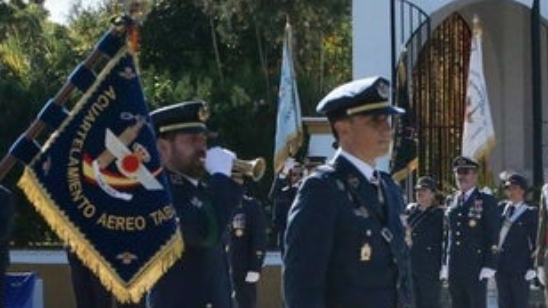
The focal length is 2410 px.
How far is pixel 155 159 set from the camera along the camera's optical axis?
27.6ft

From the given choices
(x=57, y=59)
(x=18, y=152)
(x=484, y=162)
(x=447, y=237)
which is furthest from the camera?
(x=57, y=59)

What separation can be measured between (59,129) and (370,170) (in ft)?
3.58

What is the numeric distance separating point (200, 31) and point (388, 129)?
3511cm

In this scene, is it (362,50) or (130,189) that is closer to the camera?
(130,189)

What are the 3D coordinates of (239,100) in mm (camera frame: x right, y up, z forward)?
(-535, 825, 37347)

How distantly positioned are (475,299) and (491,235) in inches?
29.8

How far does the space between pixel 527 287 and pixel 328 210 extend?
40.3 feet

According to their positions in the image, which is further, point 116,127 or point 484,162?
point 484,162

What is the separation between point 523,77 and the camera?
28.2 metres

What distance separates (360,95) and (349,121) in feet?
0.32

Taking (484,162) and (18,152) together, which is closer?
(18,152)

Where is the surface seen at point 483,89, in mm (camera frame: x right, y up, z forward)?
(2092, 642, 24062)

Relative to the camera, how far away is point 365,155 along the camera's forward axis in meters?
7.95

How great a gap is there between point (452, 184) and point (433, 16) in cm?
185

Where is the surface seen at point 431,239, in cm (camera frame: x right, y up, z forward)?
(134, -73, 2053)

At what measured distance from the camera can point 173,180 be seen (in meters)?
8.73

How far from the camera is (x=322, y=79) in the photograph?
4091 centimetres

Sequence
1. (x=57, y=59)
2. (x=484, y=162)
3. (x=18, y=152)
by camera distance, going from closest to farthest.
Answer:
(x=18, y=152) < (x=484, y=162) < (x=57, y=59)

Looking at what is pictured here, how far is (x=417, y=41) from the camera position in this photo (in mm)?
26680

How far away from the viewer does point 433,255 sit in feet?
67.3

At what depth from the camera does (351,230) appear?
25.8 ft

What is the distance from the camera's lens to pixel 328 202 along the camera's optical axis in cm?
782
